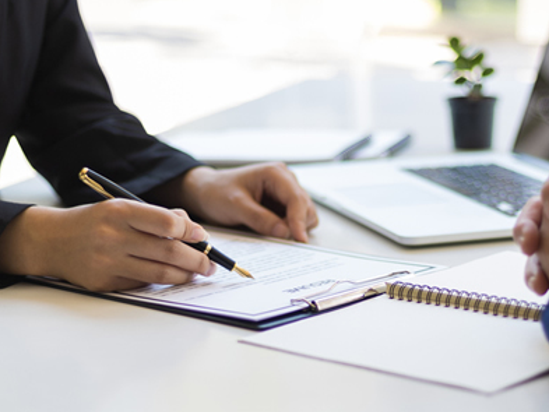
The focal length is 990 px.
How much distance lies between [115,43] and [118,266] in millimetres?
4778

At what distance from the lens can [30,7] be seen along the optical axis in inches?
56.3

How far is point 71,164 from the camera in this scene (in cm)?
135

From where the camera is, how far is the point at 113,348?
79cm

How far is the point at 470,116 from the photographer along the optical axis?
1.67 metres

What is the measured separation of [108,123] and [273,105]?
3.29 ft

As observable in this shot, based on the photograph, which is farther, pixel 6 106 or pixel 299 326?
pixel 6 106

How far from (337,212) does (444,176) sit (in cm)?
22

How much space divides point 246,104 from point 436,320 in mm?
1637

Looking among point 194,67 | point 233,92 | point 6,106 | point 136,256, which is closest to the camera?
point 136,256

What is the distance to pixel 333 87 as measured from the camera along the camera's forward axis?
104 inches

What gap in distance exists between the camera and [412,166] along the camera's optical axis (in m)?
1.48

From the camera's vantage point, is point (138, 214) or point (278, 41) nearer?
point (138, 214)

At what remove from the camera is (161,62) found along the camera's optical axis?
4113mm

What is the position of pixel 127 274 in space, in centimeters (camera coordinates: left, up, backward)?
(13, -6, -91)

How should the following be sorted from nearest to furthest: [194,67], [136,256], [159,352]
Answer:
[159,352] → [136,256] → [194,67]

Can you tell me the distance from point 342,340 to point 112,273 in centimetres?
24

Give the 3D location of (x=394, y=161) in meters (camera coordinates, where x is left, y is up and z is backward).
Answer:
(-0.19, 0.07, -1.53)

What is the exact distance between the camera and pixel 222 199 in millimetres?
1175

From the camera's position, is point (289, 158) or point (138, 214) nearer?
point (138, 214)

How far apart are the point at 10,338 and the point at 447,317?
350 millimetres

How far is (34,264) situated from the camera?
0.95 m

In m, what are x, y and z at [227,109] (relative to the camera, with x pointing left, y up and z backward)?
(0.11, 0.22, -2.32)
